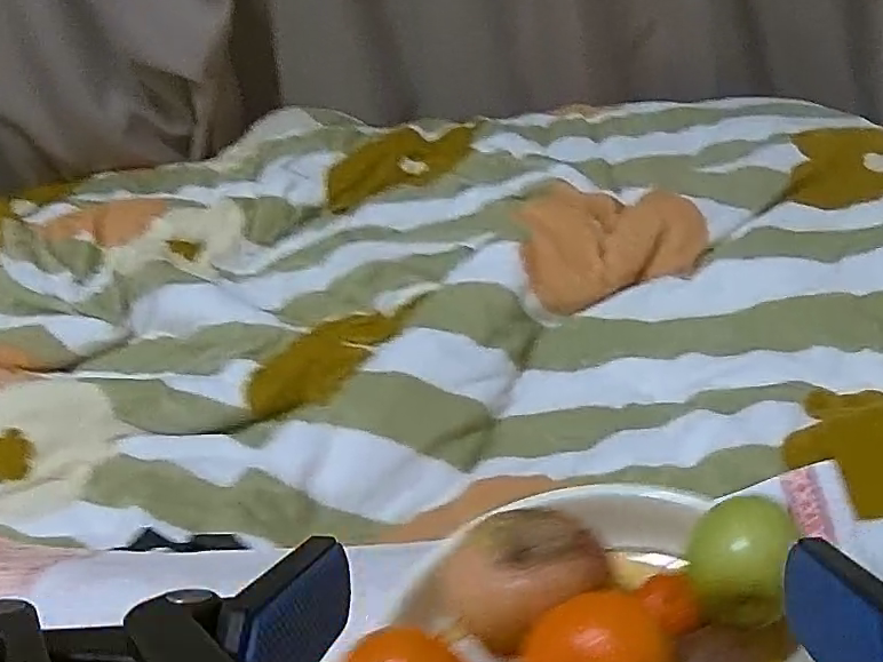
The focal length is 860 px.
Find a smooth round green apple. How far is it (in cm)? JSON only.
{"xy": [742, 541], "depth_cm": 33.0}
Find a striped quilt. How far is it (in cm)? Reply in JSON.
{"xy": [342, 329], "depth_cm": 91.1}
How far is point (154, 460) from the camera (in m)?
0.802
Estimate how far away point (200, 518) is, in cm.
72.1
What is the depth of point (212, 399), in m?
0.852
